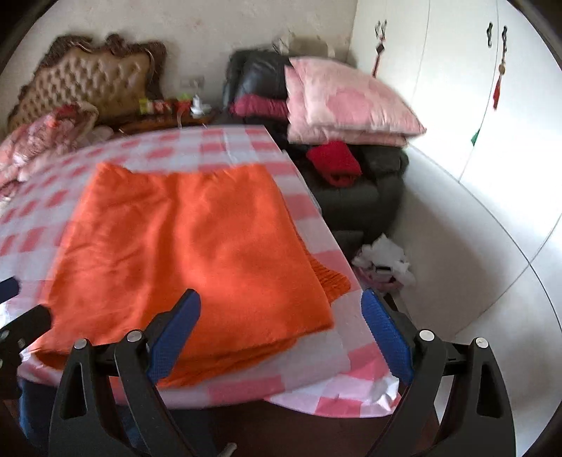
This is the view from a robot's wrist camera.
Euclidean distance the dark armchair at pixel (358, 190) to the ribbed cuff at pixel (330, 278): 72.1 centimeters
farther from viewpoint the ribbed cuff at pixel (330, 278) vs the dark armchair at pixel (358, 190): The dark armchair
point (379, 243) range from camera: 87.0 centimeters
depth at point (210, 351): 12.0 centimeters
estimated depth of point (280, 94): 99.2 centimeters
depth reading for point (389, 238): 100.3 centimeters
